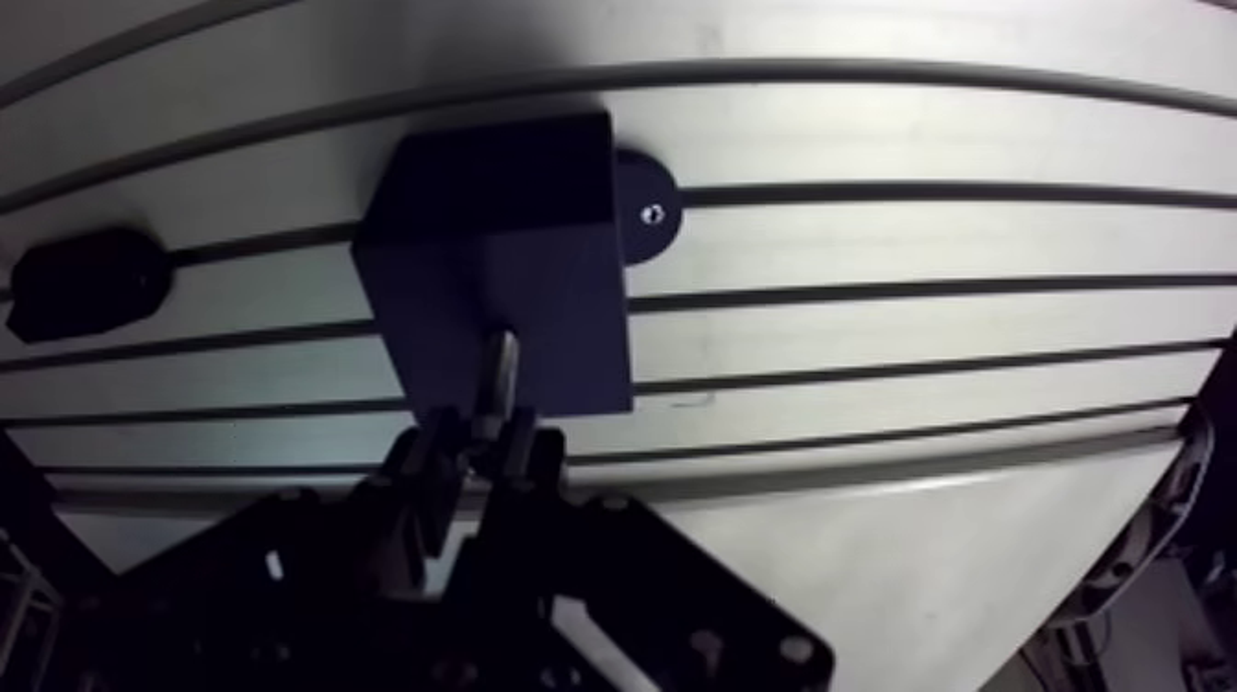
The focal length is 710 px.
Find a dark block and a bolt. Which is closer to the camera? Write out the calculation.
Dark block: at (486, 251), depth ≈ 18.7 cm
Bolt: at (654, 212), depth ≈ 24.8 cm
Comparison: 18.7 < 24.8
Answer: dark block
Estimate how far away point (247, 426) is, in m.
0.345
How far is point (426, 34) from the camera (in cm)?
20.8
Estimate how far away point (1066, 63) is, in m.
0.206
